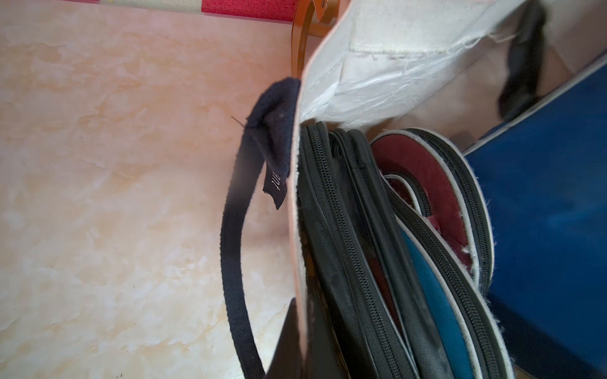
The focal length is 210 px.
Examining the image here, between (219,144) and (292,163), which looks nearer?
(292,163)

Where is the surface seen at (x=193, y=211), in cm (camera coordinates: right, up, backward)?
(-14.1, -3.2, -28.3)

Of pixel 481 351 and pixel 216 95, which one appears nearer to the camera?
pixel 481 351

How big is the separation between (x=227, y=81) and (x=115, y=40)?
164 mm

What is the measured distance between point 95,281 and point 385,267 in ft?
1.029

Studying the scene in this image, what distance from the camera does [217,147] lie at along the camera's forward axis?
31.0cm

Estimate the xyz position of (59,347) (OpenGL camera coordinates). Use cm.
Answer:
(-25.2, -15.9, -22.3)

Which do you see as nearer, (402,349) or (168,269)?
(402,349)

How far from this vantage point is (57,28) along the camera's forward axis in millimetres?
295

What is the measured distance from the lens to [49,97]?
0.897ft

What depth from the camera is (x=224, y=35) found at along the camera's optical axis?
35.5 cm

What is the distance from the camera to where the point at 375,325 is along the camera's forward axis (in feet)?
0.310

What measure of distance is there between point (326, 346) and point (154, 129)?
333 millimetres

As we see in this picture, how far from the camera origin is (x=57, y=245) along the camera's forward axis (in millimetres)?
241

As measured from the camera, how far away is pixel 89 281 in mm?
241

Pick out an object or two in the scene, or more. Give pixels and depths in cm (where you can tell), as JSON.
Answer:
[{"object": "maroon cover", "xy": [423, 177], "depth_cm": 16.0}, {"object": "teal-blue cover", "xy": [437, 295], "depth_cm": 11.1}, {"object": "dark blue cover", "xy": [542, 196]}, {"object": "navy strap handle", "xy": [233, 246]}]

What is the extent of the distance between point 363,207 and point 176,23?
0.408 meters

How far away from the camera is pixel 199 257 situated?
0.272m
